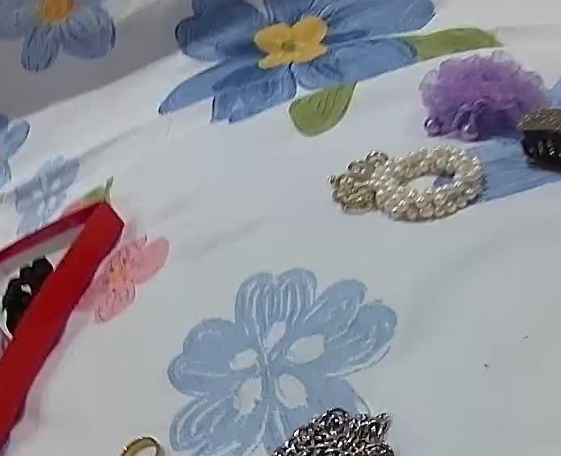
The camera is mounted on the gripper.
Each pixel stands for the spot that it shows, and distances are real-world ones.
Point 550,103 to point 75,165, how far?
Answer:
Around 459 millimetres.
distance camera point 170,10
Answer:
Depth: 528 millimetres.
Measure point 170,10 to point 157,178, straight line.
Answer:
Approximately 249 millimetres.
Give me the depth of point 231,174.
Answer:
354 millimetres or so.
Find the distance between point 550,103 and the camera.
Answer:
Depth: 259 millimetres.
So how far away from us is point 482,109 in this picture?
Answer:
It's 271 millimetres away.
Which one is farther, camera-wise: point 419,178 or point 75,165?
Answer:
Point 75,165 is deeper.
Estimate how far from the lens point 157,178 is.
Answer:
405 millimetres from the camera.
